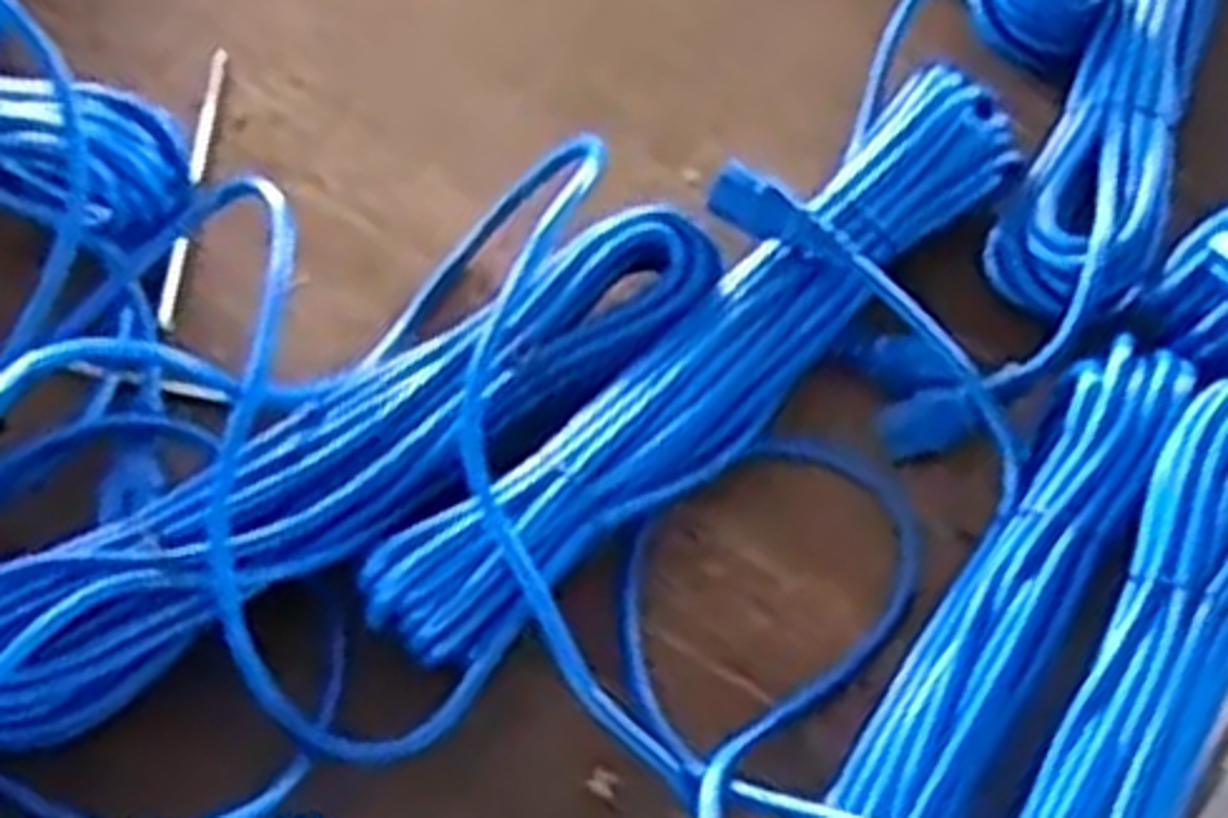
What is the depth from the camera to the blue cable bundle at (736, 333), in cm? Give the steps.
Edge pixels: (398, 641), (1002, 112)
True size across the line of sight: about 32.6 cm
Size in pixels = sqrt((1002 - 398)^2 + (641 - 112)^2) = 803 px
Focal length: about 1780 px
Distance from the camera = focal length * true size / size in pixels = 1780 * 32.6 / 803 = 72.3 cm
